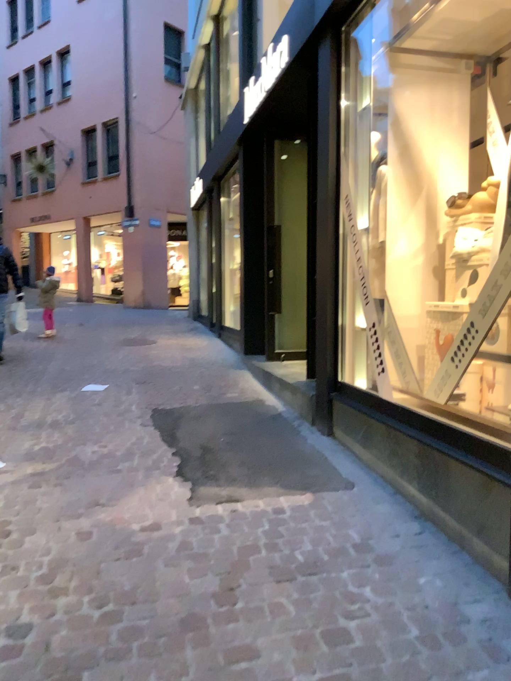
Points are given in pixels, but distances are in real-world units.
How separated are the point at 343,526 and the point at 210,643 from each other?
38.4 inches

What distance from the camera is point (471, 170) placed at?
4.12m

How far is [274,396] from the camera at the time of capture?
4.69 meters

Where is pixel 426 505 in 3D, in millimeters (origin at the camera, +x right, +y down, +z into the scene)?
(819, 824, 2691)

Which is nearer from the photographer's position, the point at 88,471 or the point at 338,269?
the point at 88,471

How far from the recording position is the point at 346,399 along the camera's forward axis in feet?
12.4

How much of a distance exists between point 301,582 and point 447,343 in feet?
7.18

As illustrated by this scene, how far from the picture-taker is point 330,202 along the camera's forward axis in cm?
390

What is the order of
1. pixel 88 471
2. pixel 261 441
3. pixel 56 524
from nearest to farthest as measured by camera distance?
pixel 56 524 < pixel 88 471 < pixel 261 441

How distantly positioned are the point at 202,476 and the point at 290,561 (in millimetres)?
1018

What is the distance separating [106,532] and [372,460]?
5.11 ft

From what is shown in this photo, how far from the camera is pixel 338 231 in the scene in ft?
12.9

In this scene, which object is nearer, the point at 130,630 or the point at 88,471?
the point at 130,630

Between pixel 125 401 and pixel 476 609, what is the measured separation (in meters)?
3.24

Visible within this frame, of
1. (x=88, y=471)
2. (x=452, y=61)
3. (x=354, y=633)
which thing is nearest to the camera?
(x=354, y=633)

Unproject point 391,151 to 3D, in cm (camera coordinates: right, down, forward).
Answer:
(100, -132, 411)

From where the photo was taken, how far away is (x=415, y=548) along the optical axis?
2.43 m

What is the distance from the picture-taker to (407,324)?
14.1ft

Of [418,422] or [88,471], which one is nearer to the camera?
[418,422]

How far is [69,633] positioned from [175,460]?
5.27 ft

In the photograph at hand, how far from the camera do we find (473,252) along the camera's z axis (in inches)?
134

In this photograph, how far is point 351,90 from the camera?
393 centimetres

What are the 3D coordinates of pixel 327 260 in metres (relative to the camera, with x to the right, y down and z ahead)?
(0.51, -0.51, 3.96)
